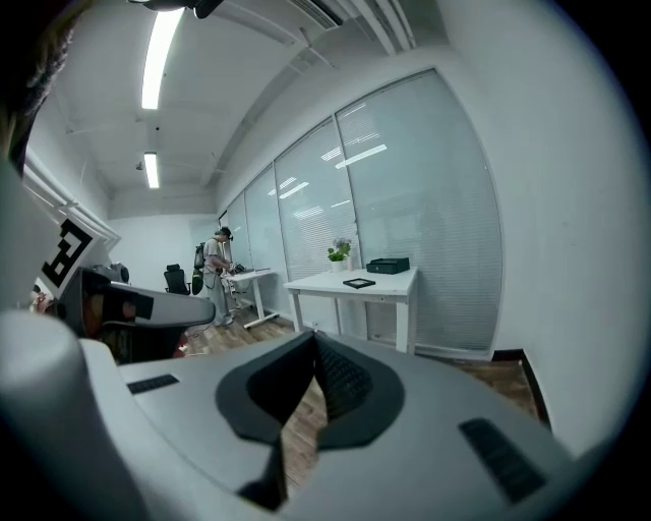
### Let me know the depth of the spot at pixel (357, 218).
1.32 m

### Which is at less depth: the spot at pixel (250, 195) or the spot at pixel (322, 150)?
the spot at pixel (322, 150)

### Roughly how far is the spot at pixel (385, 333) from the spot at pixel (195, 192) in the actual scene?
5.44 m

